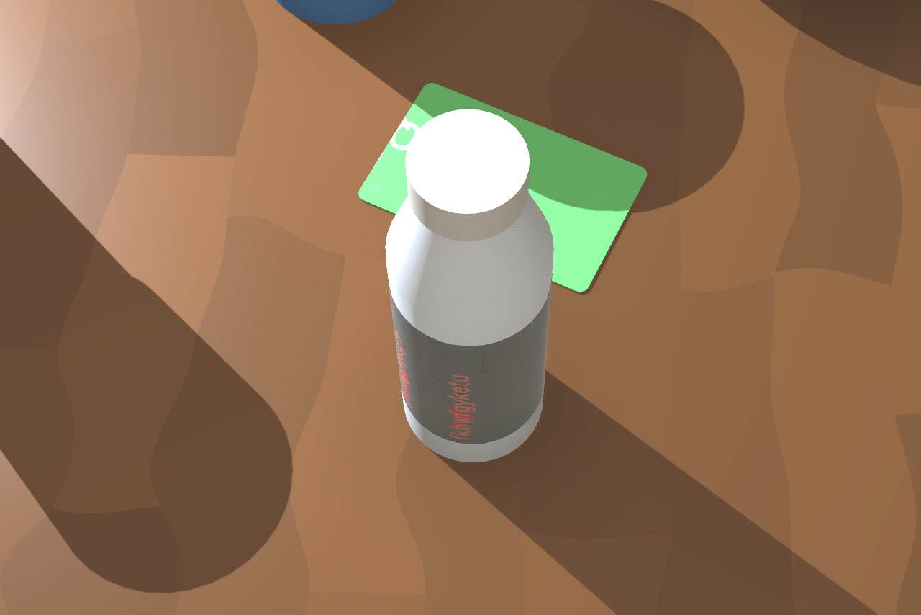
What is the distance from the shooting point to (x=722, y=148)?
1.771 feet

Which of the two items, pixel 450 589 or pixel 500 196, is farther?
pixel 450 589

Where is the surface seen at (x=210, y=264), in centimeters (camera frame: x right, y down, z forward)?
(-8.4, -1.4, 52.2)

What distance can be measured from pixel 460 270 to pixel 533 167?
15.4cm

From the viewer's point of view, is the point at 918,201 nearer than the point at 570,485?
No

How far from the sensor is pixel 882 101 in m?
0.55

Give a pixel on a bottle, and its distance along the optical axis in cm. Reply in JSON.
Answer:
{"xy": [470, 288], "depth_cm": 39.4}

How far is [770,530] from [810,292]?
85 mm

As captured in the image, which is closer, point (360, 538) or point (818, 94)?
point (360, 538)

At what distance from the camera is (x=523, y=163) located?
1.230ft

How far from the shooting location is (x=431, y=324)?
0.41 metres

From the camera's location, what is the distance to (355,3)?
55.6 cm

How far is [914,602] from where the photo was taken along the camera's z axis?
0.46 m

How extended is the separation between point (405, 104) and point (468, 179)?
0.602 ft

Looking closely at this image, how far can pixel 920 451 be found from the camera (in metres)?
0.49

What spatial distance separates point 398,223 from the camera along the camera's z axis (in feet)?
1.32

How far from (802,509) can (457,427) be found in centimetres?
11.0

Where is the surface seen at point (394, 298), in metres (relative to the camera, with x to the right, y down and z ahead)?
(-0.018, -0.002, 0.419)
